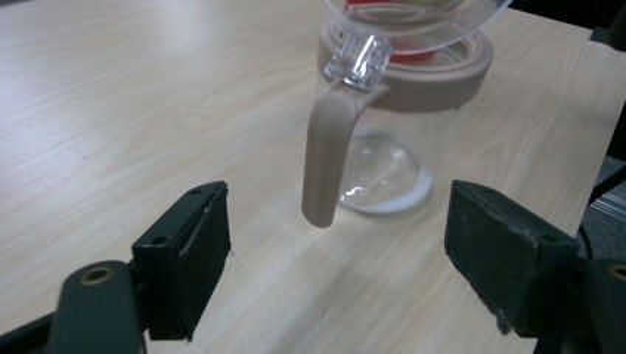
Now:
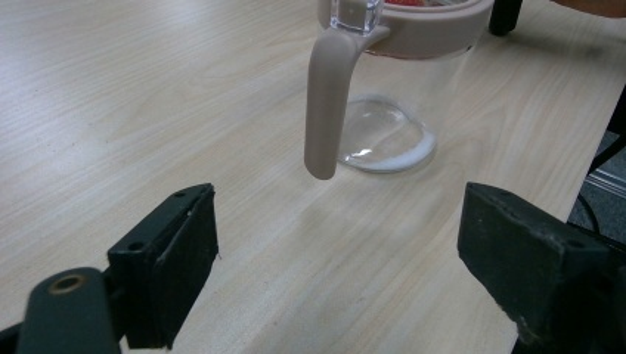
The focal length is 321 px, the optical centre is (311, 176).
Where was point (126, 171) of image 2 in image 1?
[119, 210]
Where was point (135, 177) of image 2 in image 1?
[128, 217]
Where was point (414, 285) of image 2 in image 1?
[411, 339]
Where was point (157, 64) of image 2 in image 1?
[154, 92]
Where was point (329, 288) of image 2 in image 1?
[326, 342]
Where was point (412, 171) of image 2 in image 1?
[409, 213]
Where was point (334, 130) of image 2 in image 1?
[333, 184]
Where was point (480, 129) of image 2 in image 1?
[477, 168]
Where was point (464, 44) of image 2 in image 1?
[463, 101]
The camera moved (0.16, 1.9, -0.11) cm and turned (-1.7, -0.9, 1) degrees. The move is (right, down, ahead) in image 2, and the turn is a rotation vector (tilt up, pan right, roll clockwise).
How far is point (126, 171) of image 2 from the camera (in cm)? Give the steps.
In image 1: (119, 210)
Lens distortion: small
Without the rotation = (119, 210) rotated by (1.7, 0.9, -1) degrees = (127, 203)
Disparity in y = 203 - 171 = 32 px
Pixels from centre = 203 - 176 = 27 px
Depth = (focal length * move down - pixels from centre * move ahead) / disparity = (321 * 1.9 - 27 * (-0.11)) / 32 = (609.9 - (-2.97)) / 32 = 612.87 / 32 = 19.2 cm
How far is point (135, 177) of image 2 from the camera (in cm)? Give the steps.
In image 1: (128, 217)
Lens distortion: small
Without the rotation = (128, 217) rotated by (1.7, 0.9, -1) degrees = (136, 210)
Disparity in y = 210 - 177 = 33 px
Pixels from centre = 210 - 176 = 34 px
Depth = (focal length * move down - pixels from centre * move ahead) / disparity = (321 * 1.9 - 34 * (-0.11)) / 33 = (609.9 - (-3.74)) / 33 = 613.64 / 33 = 18.6 cm
